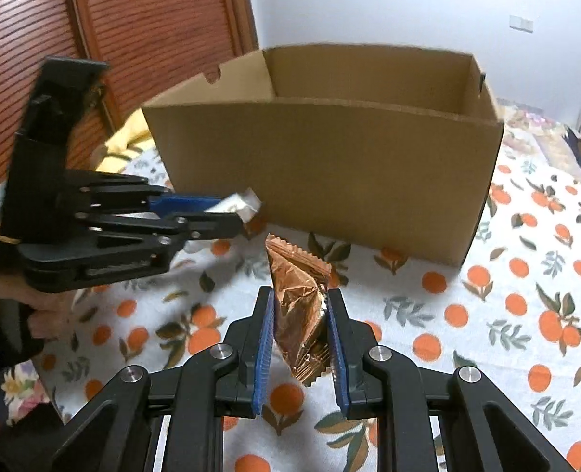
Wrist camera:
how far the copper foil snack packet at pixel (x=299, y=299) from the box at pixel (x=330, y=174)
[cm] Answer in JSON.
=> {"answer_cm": 11.5}
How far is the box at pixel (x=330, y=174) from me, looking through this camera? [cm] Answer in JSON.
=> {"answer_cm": 20.4}
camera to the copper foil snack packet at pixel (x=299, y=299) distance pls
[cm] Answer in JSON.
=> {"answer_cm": 11.5}
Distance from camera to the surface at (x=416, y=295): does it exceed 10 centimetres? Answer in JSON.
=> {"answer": true}
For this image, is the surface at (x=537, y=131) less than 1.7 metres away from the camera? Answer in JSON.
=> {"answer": true}
